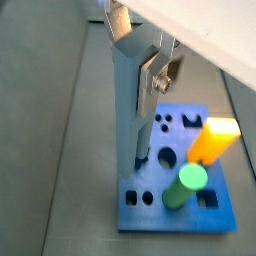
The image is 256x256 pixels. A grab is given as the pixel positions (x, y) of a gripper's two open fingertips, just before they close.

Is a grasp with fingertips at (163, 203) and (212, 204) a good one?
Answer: No

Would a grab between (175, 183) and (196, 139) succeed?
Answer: No

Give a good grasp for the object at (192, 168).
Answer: [[178, 165], [194, 205]]

